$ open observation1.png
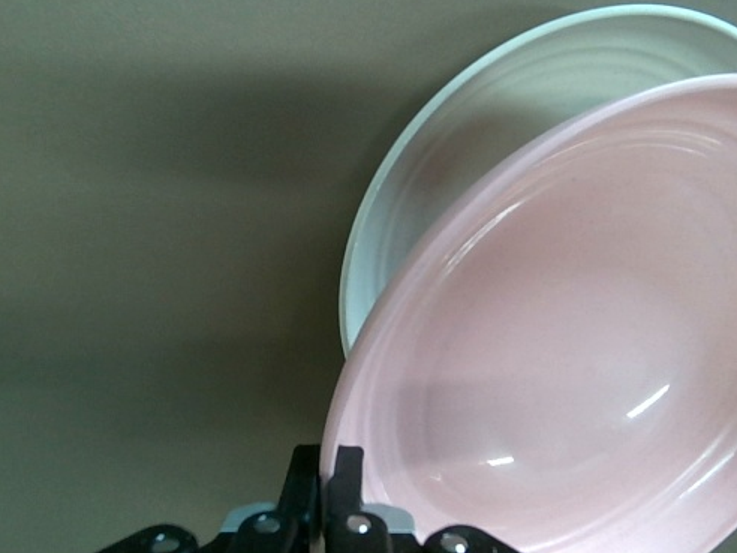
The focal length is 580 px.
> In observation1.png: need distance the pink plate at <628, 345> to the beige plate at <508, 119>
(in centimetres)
The distance is about 8.6 centimetres.
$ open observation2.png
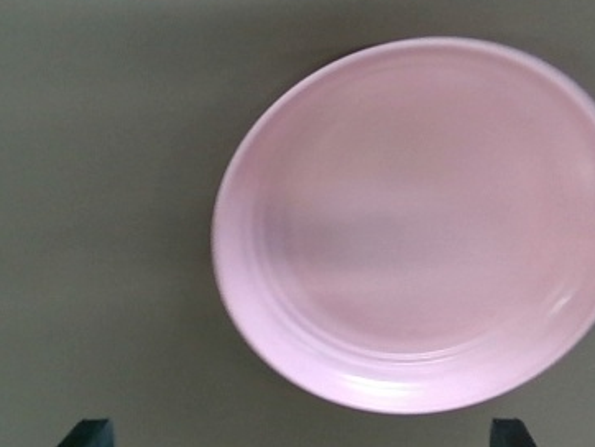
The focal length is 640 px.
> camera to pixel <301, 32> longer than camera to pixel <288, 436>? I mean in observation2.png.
no
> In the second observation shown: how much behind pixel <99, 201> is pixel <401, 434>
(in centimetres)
I'd say 6.2 centimetres.
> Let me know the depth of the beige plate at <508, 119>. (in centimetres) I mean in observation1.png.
The depth is 20.4 centimetres.
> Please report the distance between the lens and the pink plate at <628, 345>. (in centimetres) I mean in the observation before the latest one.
I'd estimate 17.7 centimetres.
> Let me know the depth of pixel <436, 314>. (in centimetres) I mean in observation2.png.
Pixel <436, 314> sits about 34.1 centimetres away.
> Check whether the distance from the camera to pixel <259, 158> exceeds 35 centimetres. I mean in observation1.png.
no
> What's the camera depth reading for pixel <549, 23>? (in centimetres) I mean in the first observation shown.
19.0 centimetres, roughly.
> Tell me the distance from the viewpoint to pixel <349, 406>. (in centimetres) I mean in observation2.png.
I'd estimate 37.0 centimetres.
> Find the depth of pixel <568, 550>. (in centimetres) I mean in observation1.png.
That's 19.4 centimetres.
